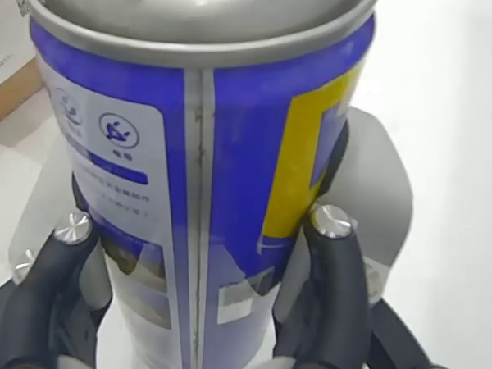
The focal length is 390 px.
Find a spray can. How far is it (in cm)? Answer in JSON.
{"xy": [203, 24], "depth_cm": 5.5}
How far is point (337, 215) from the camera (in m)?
0.084
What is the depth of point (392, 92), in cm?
31.5
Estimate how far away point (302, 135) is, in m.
0.067
